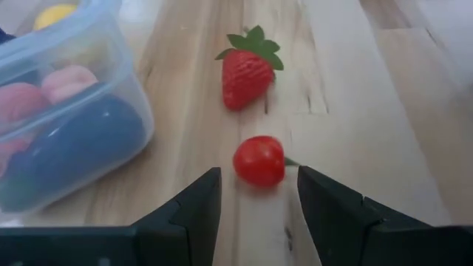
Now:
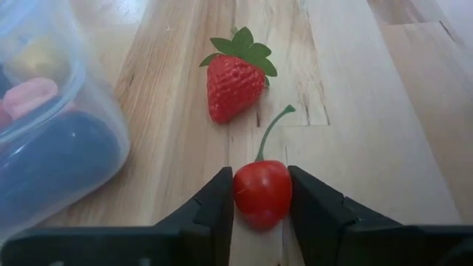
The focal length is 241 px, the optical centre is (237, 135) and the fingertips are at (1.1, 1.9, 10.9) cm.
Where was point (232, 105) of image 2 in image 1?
[244, 93]
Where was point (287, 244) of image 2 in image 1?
[294, 207]
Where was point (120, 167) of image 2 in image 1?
[145, 145]
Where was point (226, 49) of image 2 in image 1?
[240, 45]
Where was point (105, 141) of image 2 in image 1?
[133, 123]
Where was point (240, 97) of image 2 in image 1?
[252, 87]
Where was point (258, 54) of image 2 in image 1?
[268, 49]
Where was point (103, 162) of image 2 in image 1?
[130, 141]
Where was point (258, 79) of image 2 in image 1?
[268, 71]
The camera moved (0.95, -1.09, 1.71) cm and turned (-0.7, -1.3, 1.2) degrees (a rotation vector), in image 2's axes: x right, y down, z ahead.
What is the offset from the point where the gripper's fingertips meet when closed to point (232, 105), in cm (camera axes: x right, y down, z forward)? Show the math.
Same point in image 1: (244, 93)
Lens distortion: small
With the camera's turn undone = (244, 93) rotated by (0.7, 1.3, -1.2) degrees = (249, 90)
Disparity in x = 249 − 232 = 17 px
Pixels from centre = 249 − 237 = 12 px
Depth = (focal length × move right − pixels from centre × move ahead) ÷ disparity = (241 × 0.95 − 12 × 1.71) ÷ 17 = (228.95 − 20.52) ÷ 17 = 208.43 ÷ 17 = 12.3 cm
Right of the camera = (x − centre x) × depth ÷ focal length = (232 − 237) × 12.3 ÷ 241 = -0.3 cm
Down from the camera = (y − centre y) × depth ÷ focal length = (105 − 135) × 12.3 ÷ 241 = -1.5 cm
Offset = (right, down, depth) − fingertips = (-0.3, -1.5, 12.3) − (1.1, 1.9, 10.9) = (-1.4, -3.4, 1.4) cm
Would the fingertips close on that exact spot? no
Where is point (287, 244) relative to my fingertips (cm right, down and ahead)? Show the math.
Same point in image 1: (294, 207)
Lens distortion: small
With the camera's turn undone = (294, 207) rotated by (0.7, 1.3, -1.2) degrees = (301, 203)
Disparity in y = 203 − 244 = -41 px
Pixels from centre = 203 − 135 = 68 px
Depth = (focal length × move down − pixels from centre × move ahead) ÷ disparity = (241 × (-1.09) − 68 × 1.71) ÷ (-41) = (-262.69 − 116.28) ÷ (-41) = -378.97 ÷ (-41) = 9.2 cm
Right of the camera = (x − centre x) × depth ÷ focal length = (287 − 237) × 9.2 ÷ 241 = 1.9 cm
Down from the camera = (y − centre y) × depth ÷ focal length = (244 − 135) × 9.2 ÷ 241 = 4.2 cm
Offset = (right, down, depth) − fingertips = (1.9, 4.2, 9.2) − (1.1, 1.9, 10.9) = (0.8, 2.3, -1.7) cm
Would the fingertips close on that exact spot? maybe
